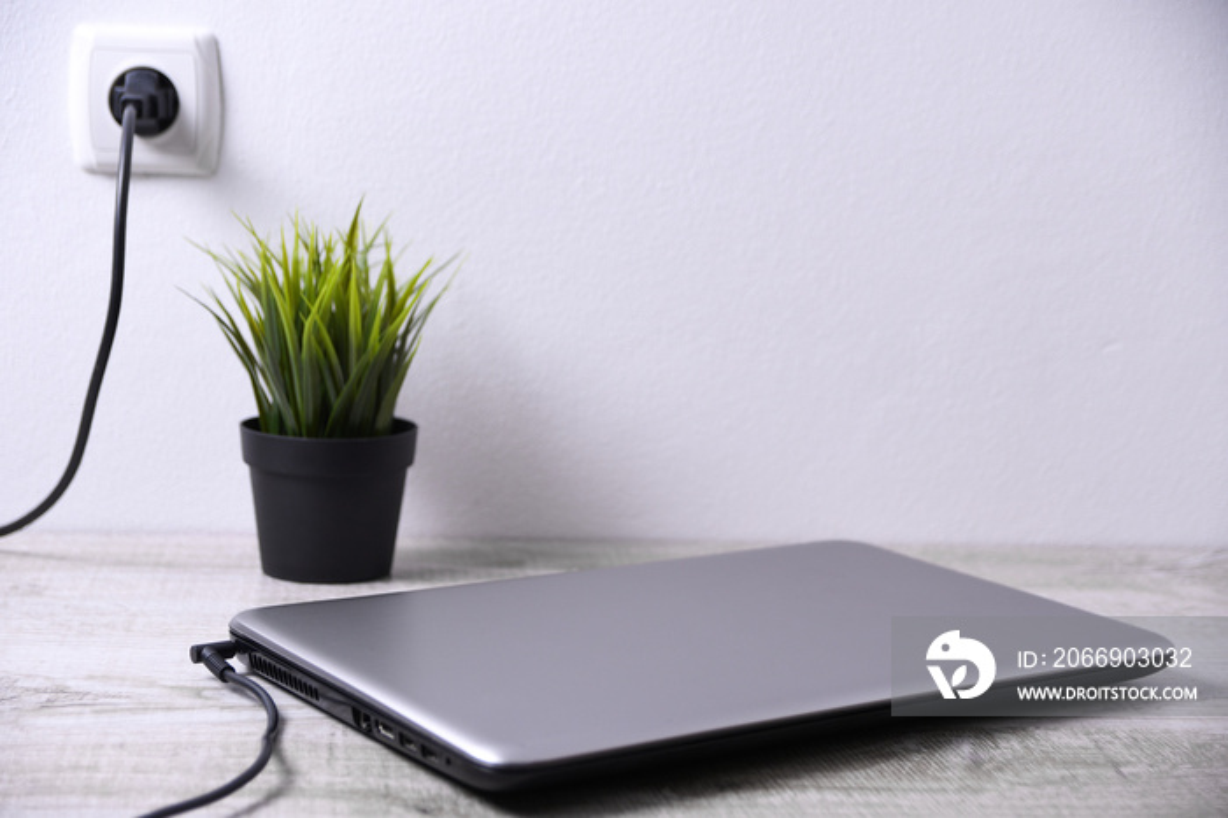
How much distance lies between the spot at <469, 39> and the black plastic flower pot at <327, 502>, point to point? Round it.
12 in
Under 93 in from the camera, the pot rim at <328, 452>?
Yes
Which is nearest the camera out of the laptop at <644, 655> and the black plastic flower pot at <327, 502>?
The laptop
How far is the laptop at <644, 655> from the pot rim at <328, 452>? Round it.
10 in
